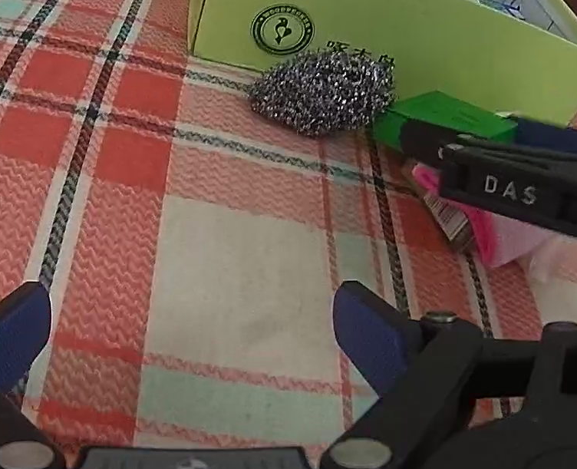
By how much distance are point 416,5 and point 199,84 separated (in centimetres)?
13.1

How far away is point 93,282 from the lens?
21.2 centimetres

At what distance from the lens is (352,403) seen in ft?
0.718

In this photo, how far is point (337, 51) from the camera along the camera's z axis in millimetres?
290

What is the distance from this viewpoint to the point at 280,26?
0.305m

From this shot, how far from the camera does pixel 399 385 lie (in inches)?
3.30

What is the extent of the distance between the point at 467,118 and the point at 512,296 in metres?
0.098

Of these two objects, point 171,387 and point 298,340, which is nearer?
point 171,387

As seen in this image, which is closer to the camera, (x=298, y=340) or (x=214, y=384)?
(x=214, y=384)

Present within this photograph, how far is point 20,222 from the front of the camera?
0.213 metres

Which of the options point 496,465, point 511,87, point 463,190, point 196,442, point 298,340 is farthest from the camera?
point 511,87

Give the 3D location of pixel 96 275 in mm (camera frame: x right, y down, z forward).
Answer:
(-74, 17, 214)

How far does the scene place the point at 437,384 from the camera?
0.084 m

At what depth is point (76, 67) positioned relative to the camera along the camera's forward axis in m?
0.278

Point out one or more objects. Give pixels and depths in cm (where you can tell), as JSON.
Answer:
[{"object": "green box", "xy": [441, 112]}, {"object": "scrubber", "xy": [322, 93], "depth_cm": 29.2}]

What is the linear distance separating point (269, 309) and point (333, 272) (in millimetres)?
39

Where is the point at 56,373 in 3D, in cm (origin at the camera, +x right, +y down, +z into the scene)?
(-7.8, 5.0, 18.3)
